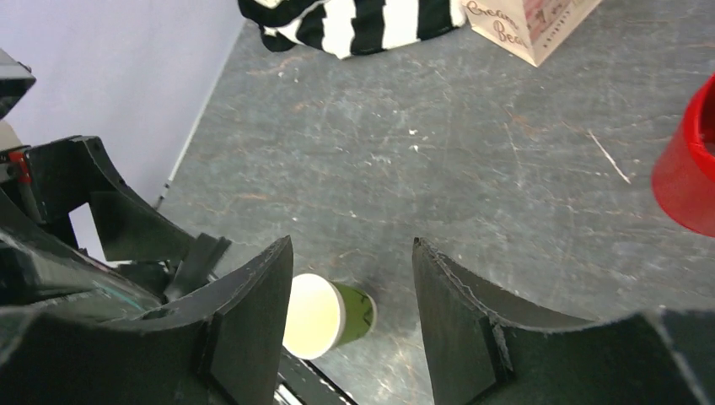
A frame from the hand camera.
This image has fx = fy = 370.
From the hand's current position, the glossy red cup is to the right.
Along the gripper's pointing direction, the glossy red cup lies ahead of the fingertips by 0.104 metres.
